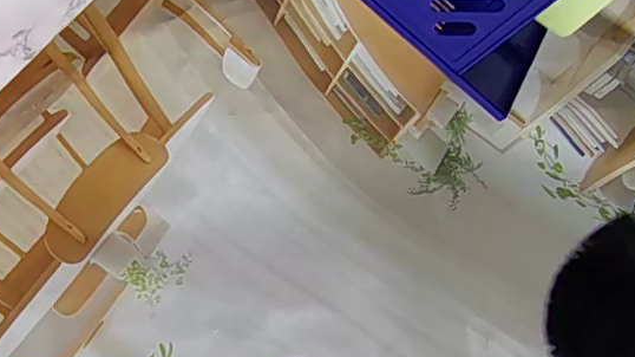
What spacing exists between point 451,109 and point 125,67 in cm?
51.9

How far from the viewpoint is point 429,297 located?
31.48 inches

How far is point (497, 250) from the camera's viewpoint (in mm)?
911

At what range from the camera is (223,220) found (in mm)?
712

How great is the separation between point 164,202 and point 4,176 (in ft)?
0.572

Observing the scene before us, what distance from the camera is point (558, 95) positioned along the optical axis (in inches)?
41.61

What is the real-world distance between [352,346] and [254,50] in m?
0.365

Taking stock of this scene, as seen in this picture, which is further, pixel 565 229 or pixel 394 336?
pixel 565 229

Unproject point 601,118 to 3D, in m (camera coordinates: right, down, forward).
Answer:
(0.409, -0.083, 1.091)

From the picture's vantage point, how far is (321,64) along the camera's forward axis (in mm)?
877

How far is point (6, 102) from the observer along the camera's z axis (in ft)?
1.898

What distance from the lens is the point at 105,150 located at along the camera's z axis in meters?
0.650

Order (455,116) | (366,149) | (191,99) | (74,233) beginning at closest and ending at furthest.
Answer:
(74,233) < (191,99) < (366,149) < (455,116)

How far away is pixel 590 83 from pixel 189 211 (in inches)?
27.11

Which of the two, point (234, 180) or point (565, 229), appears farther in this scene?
point (565, 229)

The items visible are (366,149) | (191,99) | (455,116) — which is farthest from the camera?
(455,116)

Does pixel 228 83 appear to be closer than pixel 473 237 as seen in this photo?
Yes

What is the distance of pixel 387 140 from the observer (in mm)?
922

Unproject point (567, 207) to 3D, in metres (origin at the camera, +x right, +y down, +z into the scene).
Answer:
(0.348, 0.047, 1.031)

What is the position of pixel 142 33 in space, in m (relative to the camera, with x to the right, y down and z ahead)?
(-0.190, -0.156, 0.694)

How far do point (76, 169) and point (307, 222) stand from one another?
0.915 feet

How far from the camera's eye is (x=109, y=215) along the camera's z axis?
0.631 metres

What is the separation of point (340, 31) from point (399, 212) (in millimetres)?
256
